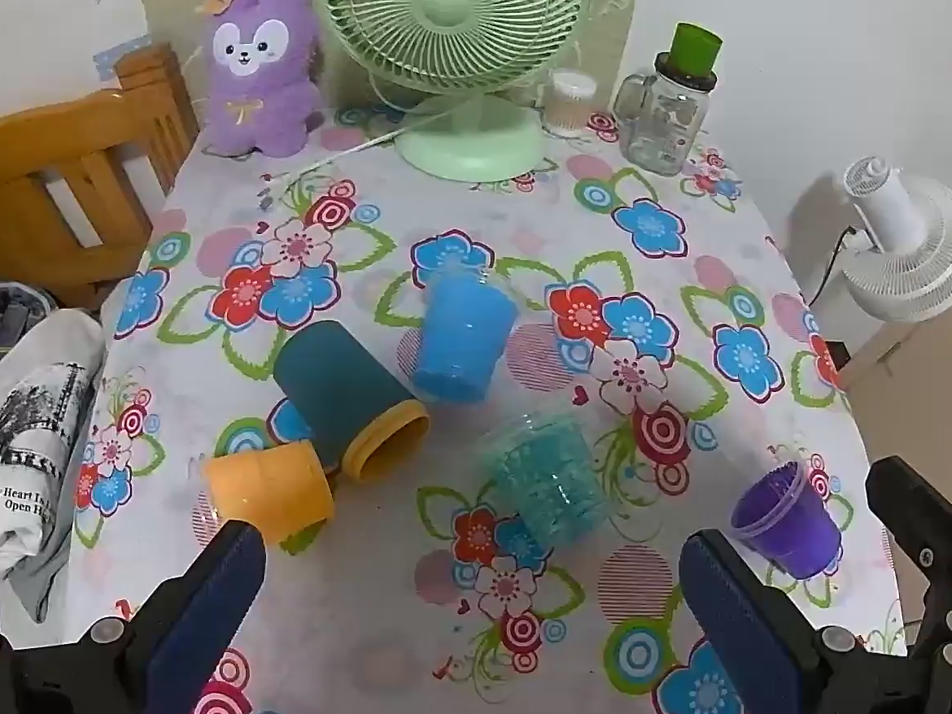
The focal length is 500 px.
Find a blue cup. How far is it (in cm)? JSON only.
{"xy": [470, 319], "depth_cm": 34.0}
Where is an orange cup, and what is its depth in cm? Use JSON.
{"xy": [276, 491], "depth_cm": 27.8}
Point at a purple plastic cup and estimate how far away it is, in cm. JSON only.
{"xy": [782, 520], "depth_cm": 28.1}
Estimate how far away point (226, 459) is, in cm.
27.9
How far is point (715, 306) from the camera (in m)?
0.441
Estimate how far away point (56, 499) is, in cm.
39.9
